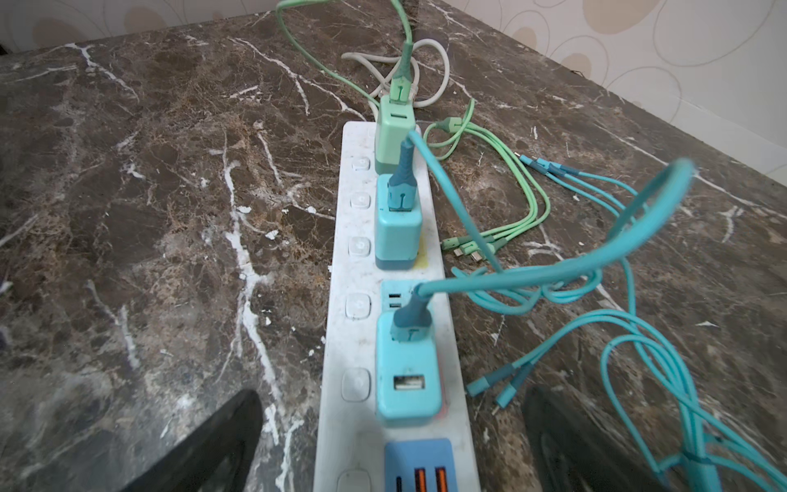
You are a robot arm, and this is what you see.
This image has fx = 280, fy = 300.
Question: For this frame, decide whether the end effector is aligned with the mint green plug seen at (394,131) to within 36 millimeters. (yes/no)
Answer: No

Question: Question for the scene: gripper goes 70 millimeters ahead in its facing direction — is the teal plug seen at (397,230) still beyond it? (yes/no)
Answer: Yes

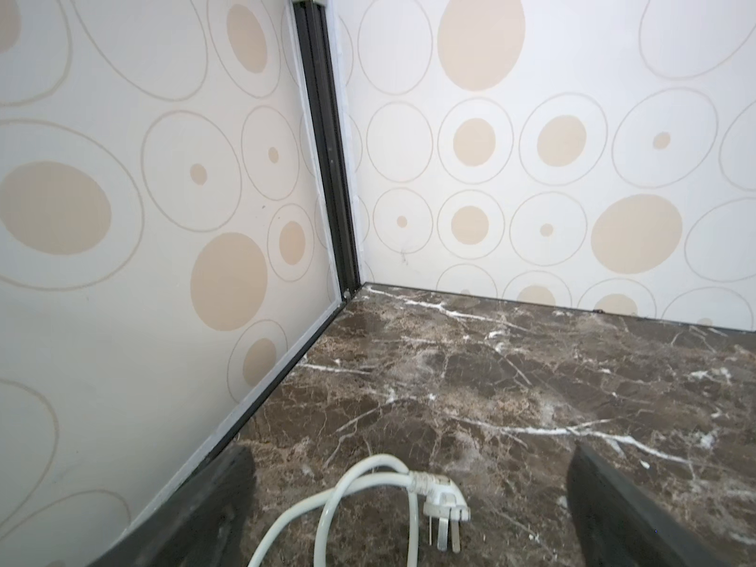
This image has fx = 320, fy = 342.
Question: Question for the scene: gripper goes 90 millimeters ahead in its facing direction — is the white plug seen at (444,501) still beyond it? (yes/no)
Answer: No

